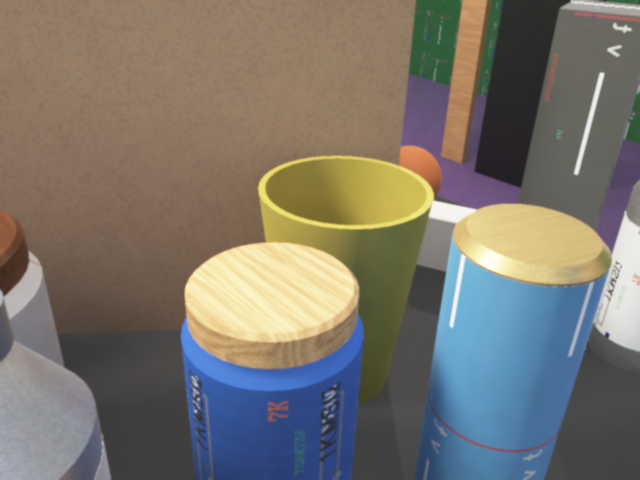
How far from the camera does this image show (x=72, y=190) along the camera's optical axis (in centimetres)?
31.7

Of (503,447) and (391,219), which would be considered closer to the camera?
(503,447)

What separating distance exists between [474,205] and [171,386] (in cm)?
251.1

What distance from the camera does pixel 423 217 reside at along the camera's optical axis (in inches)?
10.49

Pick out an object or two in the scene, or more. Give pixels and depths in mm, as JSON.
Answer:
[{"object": "can", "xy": [509, 342], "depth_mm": 199}]

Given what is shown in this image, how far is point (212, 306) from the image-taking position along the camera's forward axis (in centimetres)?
20.1

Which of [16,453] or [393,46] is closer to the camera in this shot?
[16,453]

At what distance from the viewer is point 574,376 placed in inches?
8.46

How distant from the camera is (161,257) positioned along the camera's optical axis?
1.122 feet

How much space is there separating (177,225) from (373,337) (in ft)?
0.415

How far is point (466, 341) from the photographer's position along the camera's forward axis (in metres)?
0.209

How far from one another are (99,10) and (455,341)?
21.6 cm

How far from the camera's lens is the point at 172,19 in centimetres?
28.1

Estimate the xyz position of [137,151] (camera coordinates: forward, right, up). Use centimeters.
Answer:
(31.0, -9.5, 4.6)

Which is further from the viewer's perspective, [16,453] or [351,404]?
[351,404]

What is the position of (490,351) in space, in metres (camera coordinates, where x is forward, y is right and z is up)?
(0.204, 0.058, -0.038)

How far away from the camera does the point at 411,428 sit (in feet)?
0.996

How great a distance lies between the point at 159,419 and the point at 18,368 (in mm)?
157
